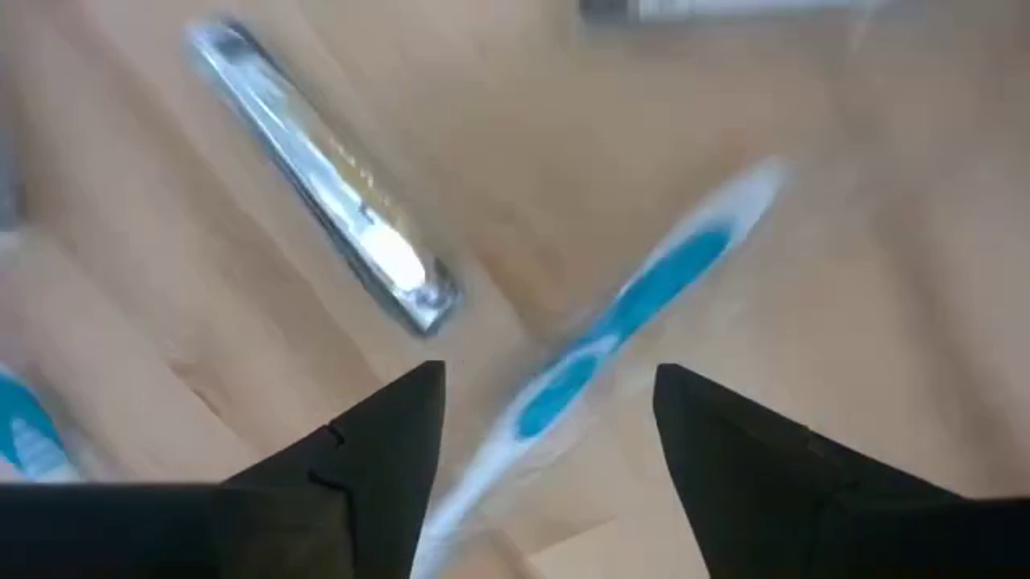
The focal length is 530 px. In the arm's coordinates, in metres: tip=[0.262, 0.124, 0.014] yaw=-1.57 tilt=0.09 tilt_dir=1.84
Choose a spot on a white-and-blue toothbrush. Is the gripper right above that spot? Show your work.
White-and-blue toothbrush: pixel (620, 328)
Going straight down, the gripper lands at: (561, 326)
Gap right in the picture ≈ 0.014 m
Gap up in the picture ≈ 0.001 m
Picture right, in the arm's axes = (cos(yaw), sin(yaw)) = (cos(-1.57), sin(-1.57)) = (0.001, -1.000)
Picture up, in the arm's axes = (-sin(yaw), cos(yaw)) = (1.000, 0.001)
Move = gap right · picture right + gap up · picture up = 0.014 · (0.001, -1.000) + 0.001 · (1.000, 0.001) = (0.001, -0.014) m
New position = tip + move = (0.262, 0.124) + (0.001, -0.014) = (0.263, 0.110) m
Length of the move = √(0.001² + (-0.014)²) = 0.014 m
Lined up (within 0.02 m)? 0.014 < 0.02, so yes
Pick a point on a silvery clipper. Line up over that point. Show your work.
Silvery clipper: pixel (324, 168)
Going straight down, the gripper lands at: (561, 326)
Gap right in the picture ≈ -0.055 m
Gap up in the picture ≈ 0.040 m
Picture right, in the arm's axes = (cos(yaw), sin(yaw)) = (cos(-1.57), sin(-1.57)) = (0.001, -1.000)
Picture up, in the arm's axes = (-sin(yaw), cos(yaw)) = (1.000, 0.001)
Move = gap right · picture right + gap up · picture up = -0.055 · (0.001, -1.000) + 0.040 · (1.000, 0.001) = (0.040, 0.055) m
New position = tip + move = (0.262, 0.124) + (0.040, 0.055) = (0.302, 0.179) m
Length of the move = √(0.040² + 0.055²) = 0.068 m
Already lined up (within 0.02 m)? 0.068 ≥ 0.02, so no
